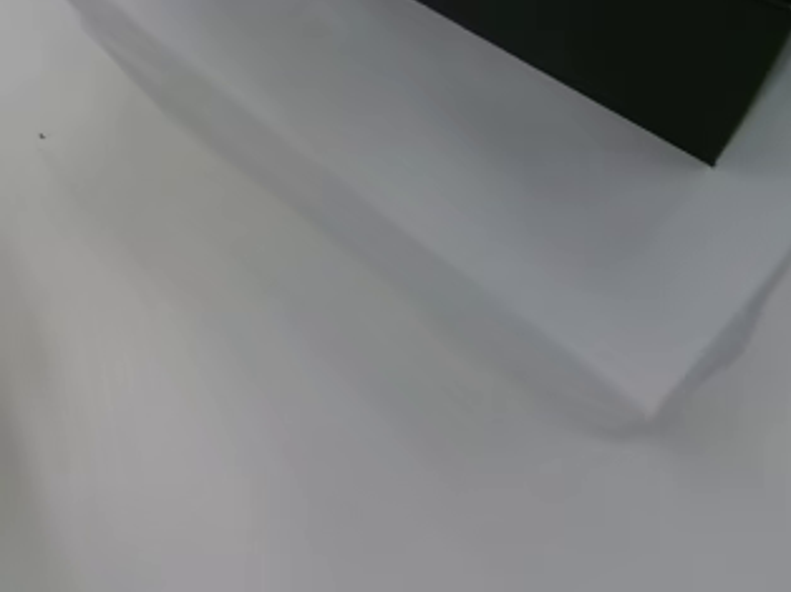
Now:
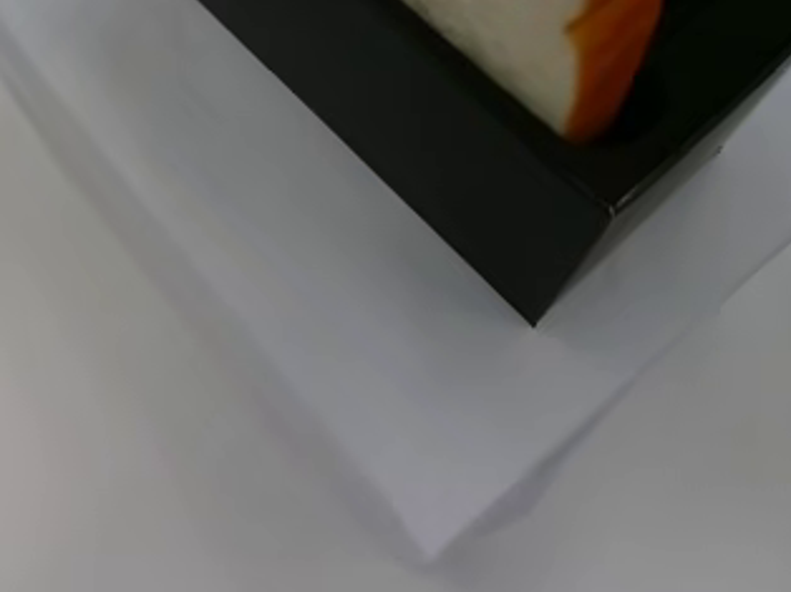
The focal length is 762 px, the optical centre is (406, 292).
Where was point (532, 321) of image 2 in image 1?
[710, 160]
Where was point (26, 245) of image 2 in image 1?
[184, 210]
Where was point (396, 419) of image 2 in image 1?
[586, 289]
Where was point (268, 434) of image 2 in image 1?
[447, 339]
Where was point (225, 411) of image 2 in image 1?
[402, 326]
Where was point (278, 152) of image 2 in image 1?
[406, 52]
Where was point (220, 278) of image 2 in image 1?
[380, 190]
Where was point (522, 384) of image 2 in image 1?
[712, 228]
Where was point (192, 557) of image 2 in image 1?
[405, 464]
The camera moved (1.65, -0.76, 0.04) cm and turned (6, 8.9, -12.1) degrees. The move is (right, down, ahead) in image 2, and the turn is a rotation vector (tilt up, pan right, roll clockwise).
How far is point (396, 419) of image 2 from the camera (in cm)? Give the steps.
Match in image 1: (586, 289)
Lens distortion: small
Corrected for the turn = (586, 289) rotated by (-6, -8.9, 12.1) degrees = (454, 393)
Parallax in x = 454 − 396 = 58 px
Pixels from centre = 454 − 406 = 48 px
Depth = (focal length × move right − pixels from centre × move ahead) / parallax = (762 × 1.65 − 48 × 0.04) / 58 = (1257.3 − 1.92) / 58 = 1255.38 / 58 = 21.6 cm
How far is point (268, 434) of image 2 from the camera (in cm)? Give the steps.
Match in image 1: (447, 339)
Lens distortion: small
Corrected for the turn = (447, 339) rotated by (-6, -8.9, 12.1) degrees = (309, 415)
Parallax in x = 309 − 268 = 41 px
Pixels from centre = 309 − 406 = -97 px
Depth = (focal length × move right − pixels from centre × move ahead) / parallax = (762 × 1.65 − (-97) × 0.04) / 41 = (1257.3 − (-3.88)) / 41 = 1261.18 / 41 = 30.8 cm
